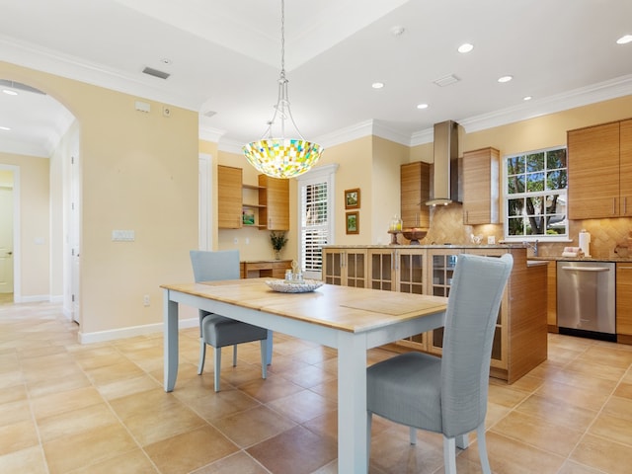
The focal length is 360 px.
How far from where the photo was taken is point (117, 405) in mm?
2350

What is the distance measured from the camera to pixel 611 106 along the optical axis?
4.32 meters

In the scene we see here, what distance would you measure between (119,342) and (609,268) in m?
5.36

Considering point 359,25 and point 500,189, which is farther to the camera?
point 500,189

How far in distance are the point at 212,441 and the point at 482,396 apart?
1390mm

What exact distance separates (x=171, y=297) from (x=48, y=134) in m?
5.38

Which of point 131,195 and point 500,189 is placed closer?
point 131,195

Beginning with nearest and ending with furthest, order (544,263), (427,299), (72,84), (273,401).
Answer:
(427,299) < (273,401) < (544,263) < (72,84)

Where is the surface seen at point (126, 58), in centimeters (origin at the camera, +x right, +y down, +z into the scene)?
(-194, -183, 365)

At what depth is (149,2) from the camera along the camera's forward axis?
2.98 metres

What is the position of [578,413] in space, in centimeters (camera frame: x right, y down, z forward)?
(164, 110, 222)

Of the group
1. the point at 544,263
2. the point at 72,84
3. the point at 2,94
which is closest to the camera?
the point at 544,263

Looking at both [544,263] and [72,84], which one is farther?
[72,84]

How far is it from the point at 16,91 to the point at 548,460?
20.3 ft

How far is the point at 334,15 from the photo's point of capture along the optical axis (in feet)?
11.0

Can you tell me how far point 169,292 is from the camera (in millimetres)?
2512

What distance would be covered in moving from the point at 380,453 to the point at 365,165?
15.0ft

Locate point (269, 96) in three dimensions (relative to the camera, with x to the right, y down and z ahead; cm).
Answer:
(-61, -183, 463)

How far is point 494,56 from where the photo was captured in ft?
12.0

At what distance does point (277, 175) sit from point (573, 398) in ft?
8.63

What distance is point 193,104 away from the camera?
4.57m

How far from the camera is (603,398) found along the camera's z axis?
244cm

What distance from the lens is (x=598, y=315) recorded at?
12.9 feet
